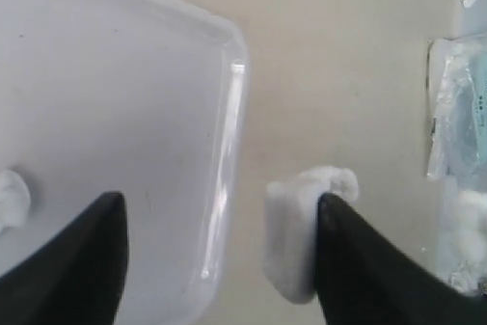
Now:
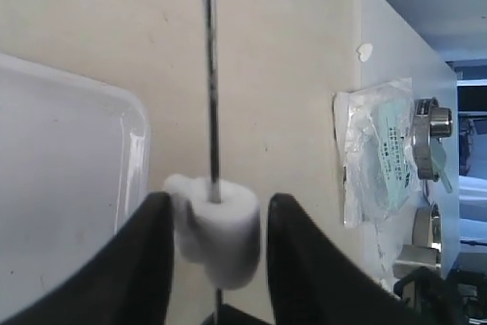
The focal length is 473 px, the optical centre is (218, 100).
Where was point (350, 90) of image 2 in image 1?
[449, 37]
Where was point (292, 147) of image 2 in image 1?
[382, 93]
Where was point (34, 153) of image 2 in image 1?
[145, 78]
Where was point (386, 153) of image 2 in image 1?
[480, 107]
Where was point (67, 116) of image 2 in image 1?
[174, 44]
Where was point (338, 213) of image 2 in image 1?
[422, 165]
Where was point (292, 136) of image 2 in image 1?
[383, 82]
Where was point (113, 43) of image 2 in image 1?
out of view
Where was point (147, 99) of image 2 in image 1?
[246, 33]
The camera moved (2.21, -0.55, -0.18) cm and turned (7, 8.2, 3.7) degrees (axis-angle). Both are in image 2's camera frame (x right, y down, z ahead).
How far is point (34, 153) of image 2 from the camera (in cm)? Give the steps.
Match in image 1: (145, 78)
Lens distortion: small
With the camera's turn undone = (145, 78) rotated by (-7, -8.2, -3.7) degrees = (74, 143)
Disparity in x = 74 - 34 = 40 px
Pixels from centre = 74 - 218 = -144 px
Depth = (focal length * move right - pixels from centre * move ahead) / disparity = (473 * 2.21 - (-144) * (-0.18)) / 40 = (1045.33 - 25.92) / 40 = 1019.41 / 40 = 25.5 cm
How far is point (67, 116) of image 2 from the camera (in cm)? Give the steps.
Match in image 1: (174, 44)
Lens distortion: small
With the camera's turn undone = (174, 44) rotated by (-7, -8.2, -3.7) degrees = (103, 107)
Disparity in x = 103 - 67 = 36 px
Pixels from centre = 103 - 218 = -115 px
Depth = (focal length * move right - pixels from centre * move ahead) / disparity = (473 * 2.21 - (-115) * (-0.18)) / 36 = (1045.33 - 20.7) / 36 = 1024.63 / 36 = 28.5 cm
